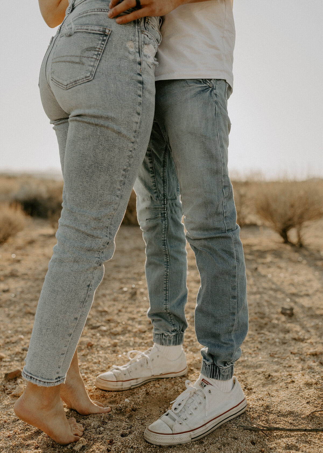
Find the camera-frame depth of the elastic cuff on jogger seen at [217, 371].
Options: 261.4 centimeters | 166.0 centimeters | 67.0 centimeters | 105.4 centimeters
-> 105.4 centimeters
